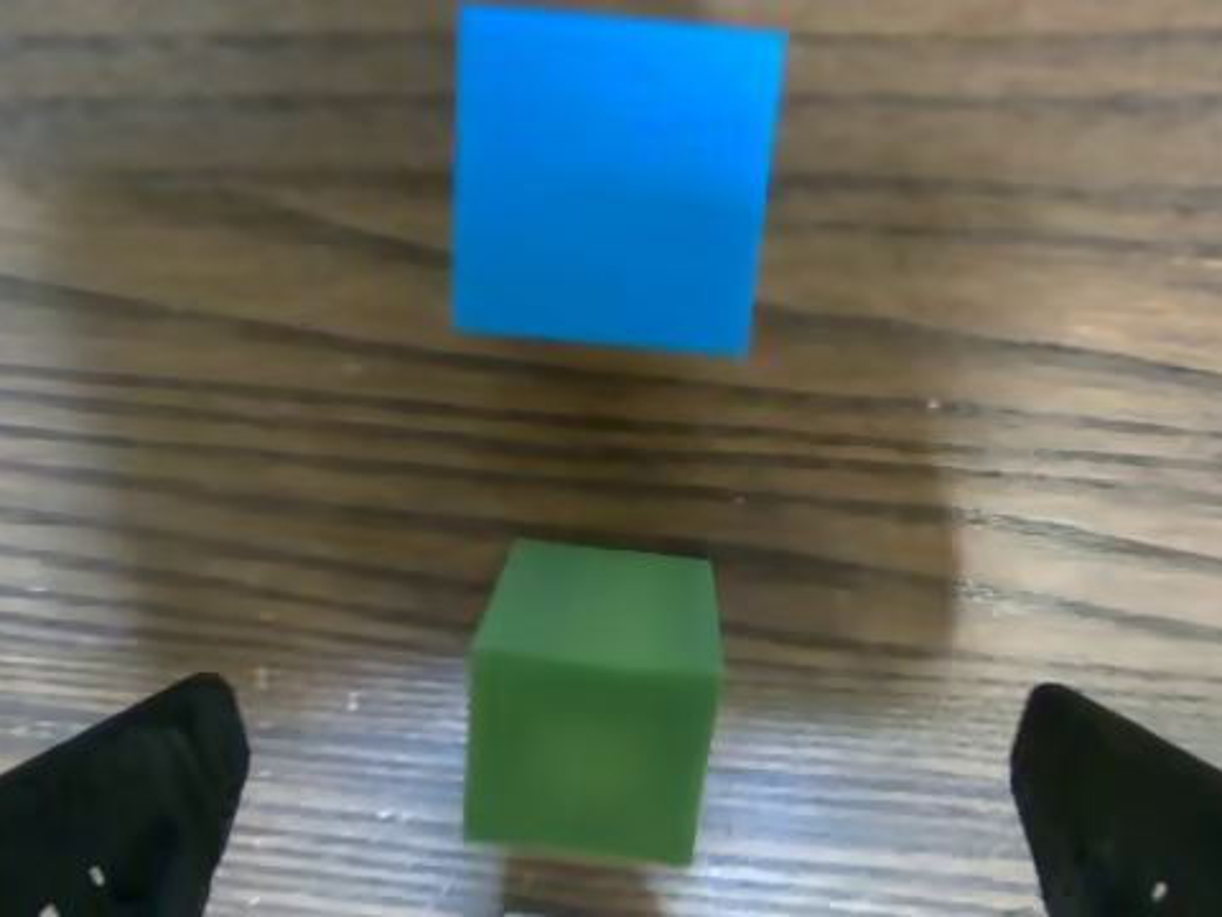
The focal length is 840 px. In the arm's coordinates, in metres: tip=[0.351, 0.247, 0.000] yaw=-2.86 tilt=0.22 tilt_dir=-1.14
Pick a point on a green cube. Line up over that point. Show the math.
Green cube: pixel (594, 701)
Where the gripper would land: (624, 723)
Error right in the picture ≈ -0.003 m
Error up in the picture ≈ 0.008 m
Picture right, in the arm's axes = (cos(yaw), sin(yaw)) = (cos(-2.86), sin(-2.86)) = (-0.961, -0.278)
Picture up, in the arm's axes = (-sin(yaw), cos(yaw)) = (0.278, -0.961)
Move = error right × picture right + error up × picture up = -0.003 × (-0.961, -0.278) + 0.008 × (0.278, -0.961) = (0.005, -0.007) m
Goal = tip + move = (0.351, 0.247) + (0.005, -0.007) = (0.356, 0.240) m
Distance to move = √(0.005² + (-0.007)²) = 0.009 m
Already lined up (within 0.02 m)? 0.009 < 0.02, so yes
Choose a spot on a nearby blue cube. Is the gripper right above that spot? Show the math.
Nearby blue cube: pixel (614, 177)
Where the gripper would land: (624, 723)
Error right in the picture ≈ -0.002 m
Error up in the picture ≈ 0.061 m
Picture right, in the arm's axes = (cos(yaw), sin(yaw)) = (cos(-2.86), sin(-2.86)) = (-0.961, -0.278)
Picture up, in the arm's axes = (-sin(yaw), cos(yaw)) = (0.278, -0.961)
Move = error right × picture right + error up × picture up = -0.002 × (-0.961, -0.278) + 0.061 × (0.278, -0.961) = (0.019, -0.058) m
Goal = tip + move = (0.351, 0.247) + (0.019, -0.058) = (0.370, 0.189) m
Distance to move = √(0.019² + (-0.058)²) = 0.061 m
Lined up (within 0.02 m)? 0.061 ≥ 0.02, so no
